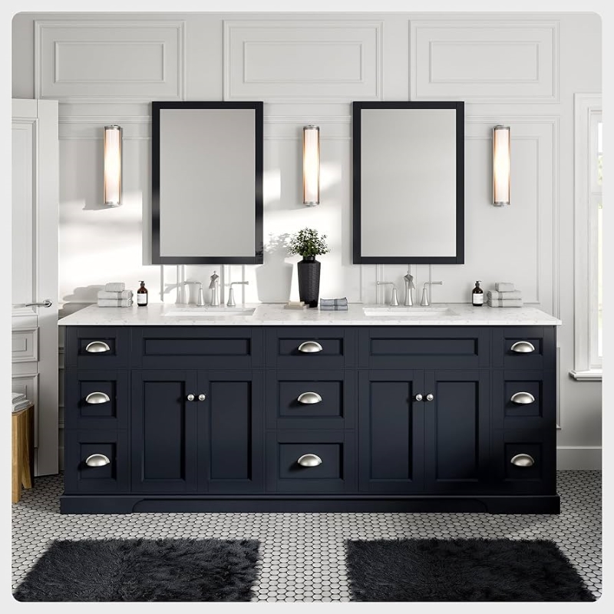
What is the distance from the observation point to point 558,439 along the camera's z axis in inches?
155

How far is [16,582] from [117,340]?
1151 mm

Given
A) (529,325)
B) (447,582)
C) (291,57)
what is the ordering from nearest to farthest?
(447,582), (529,325), (291,57)

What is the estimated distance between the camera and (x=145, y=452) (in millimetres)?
3242

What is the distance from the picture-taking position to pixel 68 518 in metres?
3.18

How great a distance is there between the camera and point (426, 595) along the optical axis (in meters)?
2.44

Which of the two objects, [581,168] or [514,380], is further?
[581,168]

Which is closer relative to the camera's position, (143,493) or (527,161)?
(143,493)

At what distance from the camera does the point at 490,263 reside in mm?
3848

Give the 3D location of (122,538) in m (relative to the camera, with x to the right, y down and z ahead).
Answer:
(-0.83, 1.04, 2.93)

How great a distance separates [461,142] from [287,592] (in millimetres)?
2591

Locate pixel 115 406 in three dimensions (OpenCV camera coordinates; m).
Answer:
(-0.95, 0.49, 3.23)

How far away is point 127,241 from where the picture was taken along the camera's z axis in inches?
151

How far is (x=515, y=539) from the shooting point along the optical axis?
2.93 metres

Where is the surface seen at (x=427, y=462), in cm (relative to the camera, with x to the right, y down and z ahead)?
(60, 77, 324)

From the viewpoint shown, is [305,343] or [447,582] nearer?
[447,582]

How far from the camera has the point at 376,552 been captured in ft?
9.12

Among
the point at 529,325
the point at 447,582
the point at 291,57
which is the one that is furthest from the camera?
the point at 291,57

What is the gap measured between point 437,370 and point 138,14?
2619 millimetres

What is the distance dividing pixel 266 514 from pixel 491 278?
1862 mm

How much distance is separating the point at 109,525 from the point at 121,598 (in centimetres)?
71

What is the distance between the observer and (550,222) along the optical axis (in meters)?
3.83

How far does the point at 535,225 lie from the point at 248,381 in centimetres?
194
